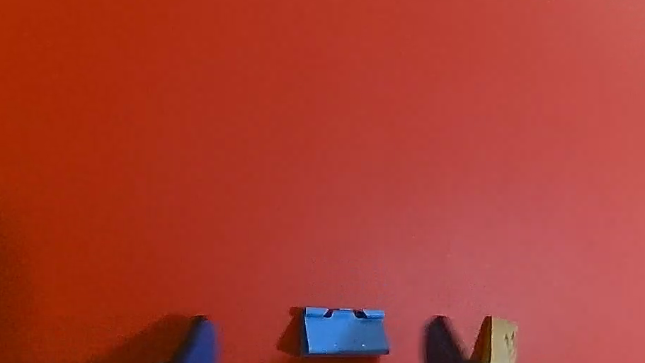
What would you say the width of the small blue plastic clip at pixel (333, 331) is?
14 mm.
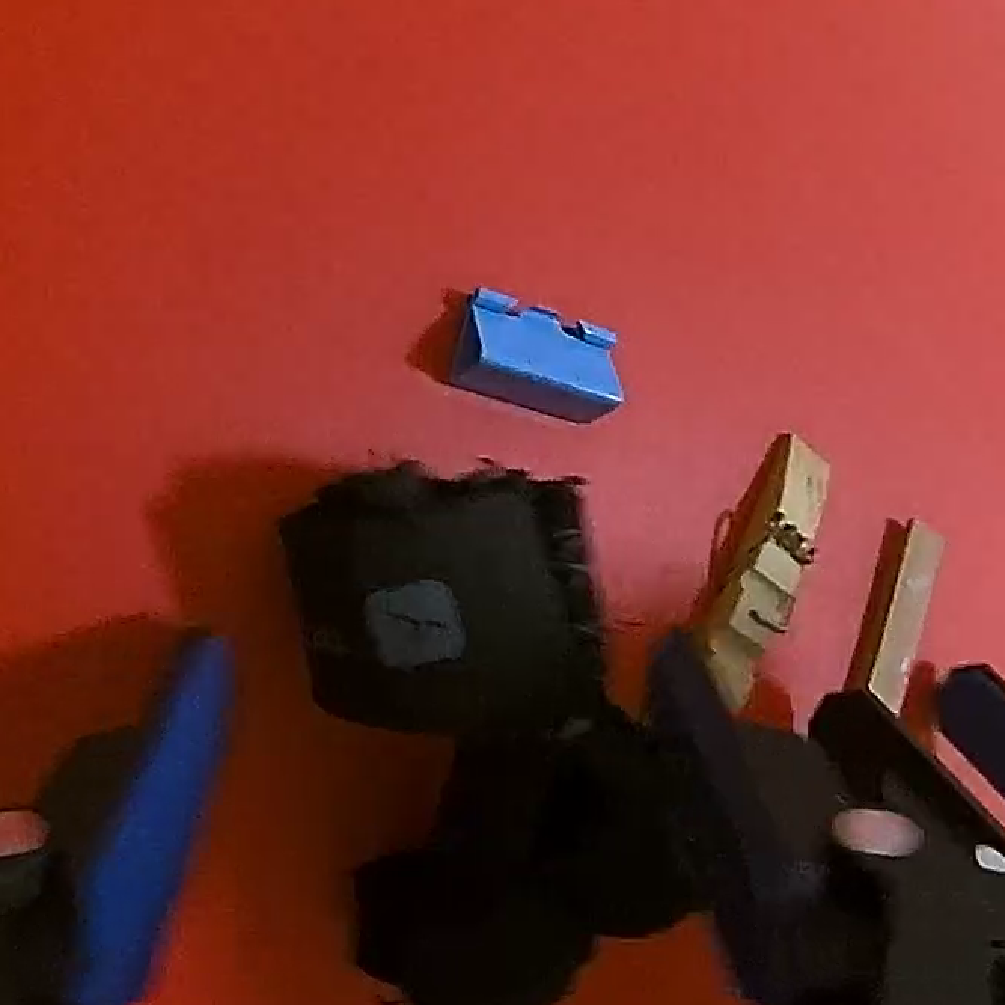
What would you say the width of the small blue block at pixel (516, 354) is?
15 mm.
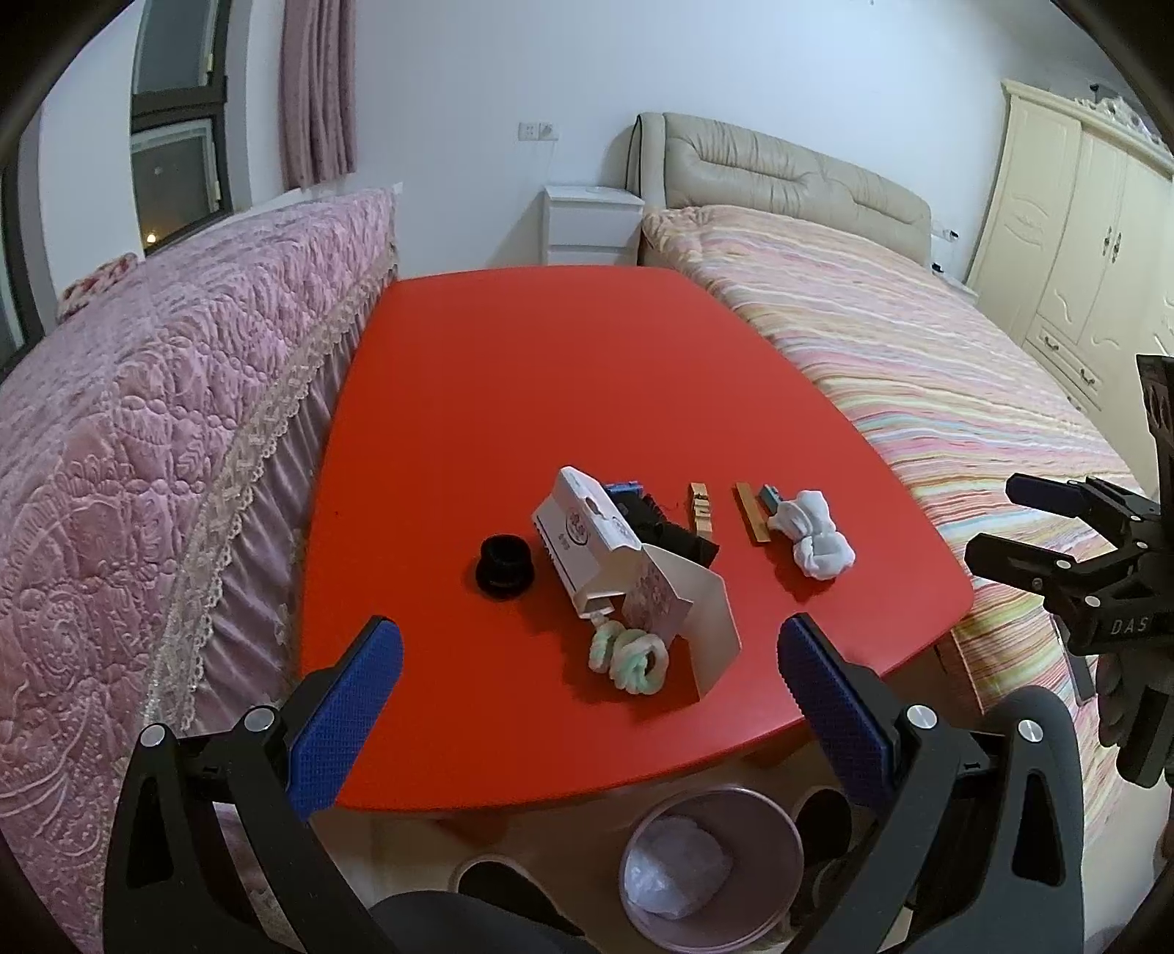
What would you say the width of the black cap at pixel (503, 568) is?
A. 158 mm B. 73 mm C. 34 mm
C
